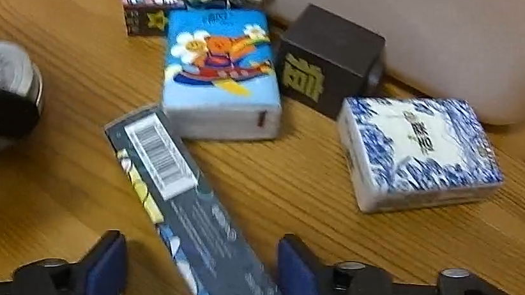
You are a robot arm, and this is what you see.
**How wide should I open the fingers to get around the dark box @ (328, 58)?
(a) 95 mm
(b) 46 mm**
(b) 46 mm

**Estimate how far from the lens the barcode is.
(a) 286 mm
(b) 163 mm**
(b) 163 mm

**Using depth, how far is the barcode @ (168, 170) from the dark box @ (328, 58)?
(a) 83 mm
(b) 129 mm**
(a) 83 mm

